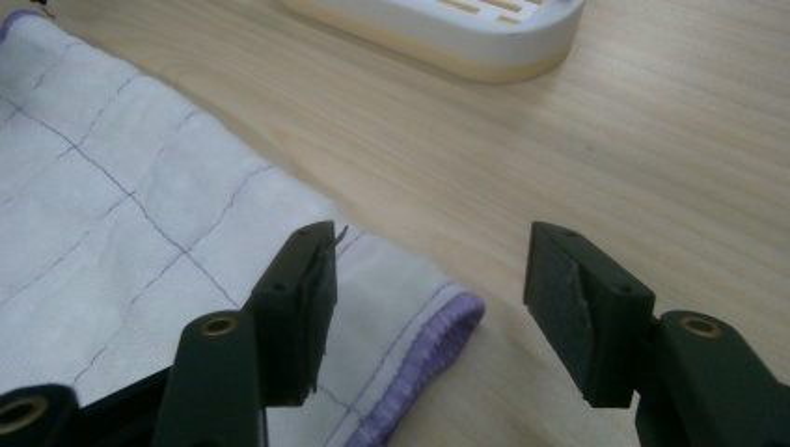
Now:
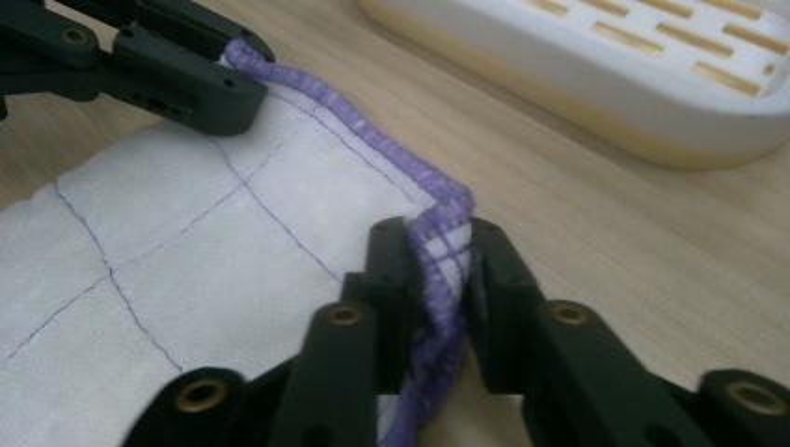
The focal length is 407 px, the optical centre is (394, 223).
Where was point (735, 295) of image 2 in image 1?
[524, 151]
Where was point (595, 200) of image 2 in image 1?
[440, 107]
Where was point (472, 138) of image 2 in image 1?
[360, 79]
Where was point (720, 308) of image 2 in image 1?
[515, 160]
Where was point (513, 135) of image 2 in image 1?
[388, 74]
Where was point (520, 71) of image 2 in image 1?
[388, 30]
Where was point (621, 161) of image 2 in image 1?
[459, 83]
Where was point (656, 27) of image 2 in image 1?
out of view
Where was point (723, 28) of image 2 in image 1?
out of view
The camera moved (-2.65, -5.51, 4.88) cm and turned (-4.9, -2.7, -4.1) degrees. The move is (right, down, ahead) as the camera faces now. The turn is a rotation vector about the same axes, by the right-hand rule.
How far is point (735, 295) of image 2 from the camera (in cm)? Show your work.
In image 1: (524, 151)
Lens distortion: small
Corrected for the turn = (524, 151) rotated by (4.9, 2.7, 4.1) degrees = (554, 124)
Parallax in x = 554 - 735 = -181 px
Pixels from centre = 554 - 394 = 160 px
Depth = (focal length * move right - pixels from centre * move ahead) / parallax = (407 * (-2.65) - 160 * 4.88) / (-181) = (-1078.55 - 780.8) / (-181) = -1859.35 / (-181) = 10.3 cm
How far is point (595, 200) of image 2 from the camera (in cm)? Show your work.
In image 1: (440, 107)
Lens distortion: small
Corrected for the turn = (440, 107) rotated by (4.9, 2.7, 4.1) degrees = (471, 72)
Parallax in y = 72 - 200 = -128 px
Pixels from centre = 72 - 223 = -151 px
Depth = (focal length * move down - pixels from centre * move ahead) / parallax = (407 * (-5.51) - (-151) * 4.88) / (-128) = (-2242.57 - (-736.88)) / (-128) = -1505.69 / (-128) = 11.8 cm
